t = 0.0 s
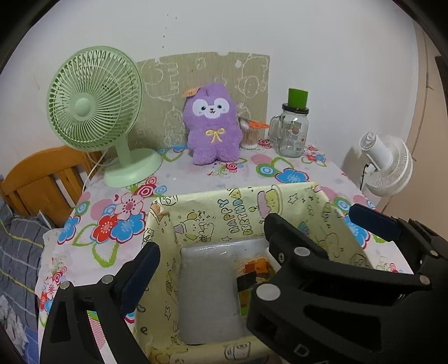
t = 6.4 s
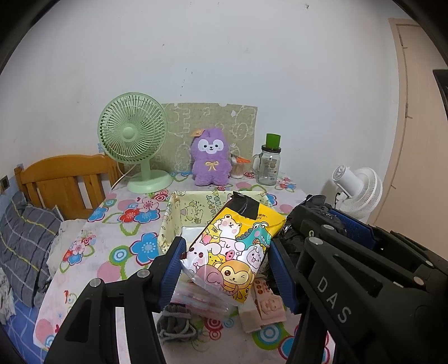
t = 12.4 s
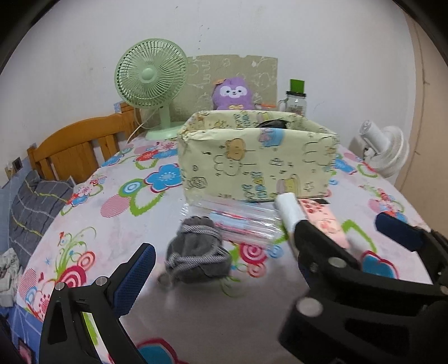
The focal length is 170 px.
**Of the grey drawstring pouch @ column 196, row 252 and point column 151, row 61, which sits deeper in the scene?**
It's point column 151, row 61.

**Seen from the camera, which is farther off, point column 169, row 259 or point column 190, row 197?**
Point column 190, row 197 is deeper.

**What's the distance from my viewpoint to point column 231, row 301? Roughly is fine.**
It's roughly 124 mm from the lens.

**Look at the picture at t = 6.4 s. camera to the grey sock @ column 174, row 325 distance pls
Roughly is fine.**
Roughly 170 mm from the viewpoint.

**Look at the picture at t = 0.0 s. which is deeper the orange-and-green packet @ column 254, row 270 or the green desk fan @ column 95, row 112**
That's the green desk fan.

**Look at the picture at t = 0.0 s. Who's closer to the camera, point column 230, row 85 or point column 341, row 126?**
Point column 230, row 85 is nearer the lens.

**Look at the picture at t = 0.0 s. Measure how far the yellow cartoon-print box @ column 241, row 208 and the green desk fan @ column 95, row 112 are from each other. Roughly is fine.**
Best guess: 287 mm.

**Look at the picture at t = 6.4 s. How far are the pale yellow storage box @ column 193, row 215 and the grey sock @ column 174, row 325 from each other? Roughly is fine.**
The distance is about 231 mm.

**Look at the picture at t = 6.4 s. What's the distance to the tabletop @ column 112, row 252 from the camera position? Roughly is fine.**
About 297 mm from the camera.

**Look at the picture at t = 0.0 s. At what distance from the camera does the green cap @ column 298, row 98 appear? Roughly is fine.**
Around 347 mm.

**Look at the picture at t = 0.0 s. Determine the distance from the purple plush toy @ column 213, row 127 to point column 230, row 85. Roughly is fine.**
I get 168 mm.

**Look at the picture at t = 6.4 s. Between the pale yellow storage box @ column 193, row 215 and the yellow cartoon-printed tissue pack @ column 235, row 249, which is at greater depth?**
The pale yellow storage box is deeper.

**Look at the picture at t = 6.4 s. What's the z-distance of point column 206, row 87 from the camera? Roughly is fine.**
About 555 mm.

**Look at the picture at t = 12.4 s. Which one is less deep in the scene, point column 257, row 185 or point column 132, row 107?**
Point column 257, row 185 is in front.

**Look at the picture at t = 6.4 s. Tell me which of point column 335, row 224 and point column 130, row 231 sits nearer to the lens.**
Going with point column 335, row 224.

